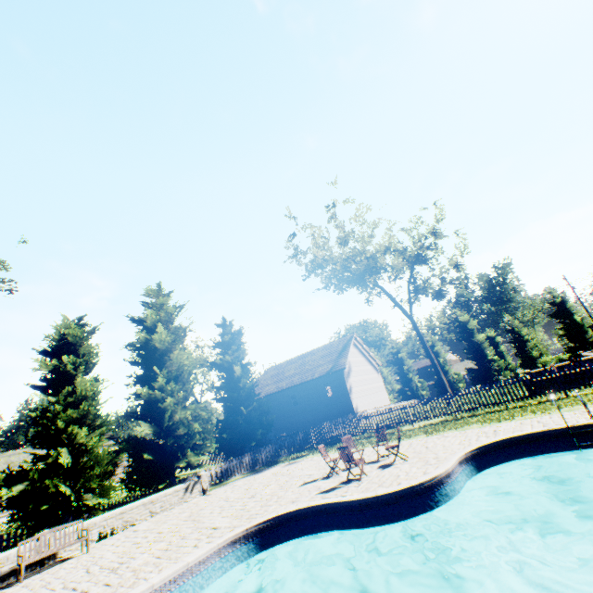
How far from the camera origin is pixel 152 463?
16953 millimetres

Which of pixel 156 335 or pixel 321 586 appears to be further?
pixel 156 335

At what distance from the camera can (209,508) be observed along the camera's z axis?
38.9ft

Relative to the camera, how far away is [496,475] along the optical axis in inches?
379

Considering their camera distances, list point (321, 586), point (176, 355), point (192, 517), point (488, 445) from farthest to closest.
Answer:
1. point (176, 355)
2. point (192, 517)
3. point (488, 445)
4. point (321, 586)

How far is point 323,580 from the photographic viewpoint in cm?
799

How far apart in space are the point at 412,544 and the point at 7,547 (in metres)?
17.0

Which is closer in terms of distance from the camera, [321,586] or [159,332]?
[321,586]

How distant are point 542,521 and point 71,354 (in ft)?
69.4

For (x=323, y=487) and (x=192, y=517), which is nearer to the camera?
(x=323, y=487)

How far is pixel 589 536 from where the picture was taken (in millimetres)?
8062

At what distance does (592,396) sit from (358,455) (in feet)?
33.9

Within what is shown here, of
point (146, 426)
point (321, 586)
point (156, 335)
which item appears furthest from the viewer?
point (156, 335)

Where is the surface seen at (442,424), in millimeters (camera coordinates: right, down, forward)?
(7840, 6895, 15930)

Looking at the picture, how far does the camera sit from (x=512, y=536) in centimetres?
895

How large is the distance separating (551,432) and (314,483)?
8145mm

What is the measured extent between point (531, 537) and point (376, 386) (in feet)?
99.7

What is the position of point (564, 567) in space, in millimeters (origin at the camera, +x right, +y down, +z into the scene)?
(6541, 6609, 7230)

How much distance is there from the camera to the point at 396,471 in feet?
31.9

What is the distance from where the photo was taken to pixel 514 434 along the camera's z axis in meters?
10.0

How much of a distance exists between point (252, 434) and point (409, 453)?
14523 mm

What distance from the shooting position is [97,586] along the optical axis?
23.2ft

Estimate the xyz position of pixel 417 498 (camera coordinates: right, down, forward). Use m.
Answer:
(3.20, 5.35, 7.84)
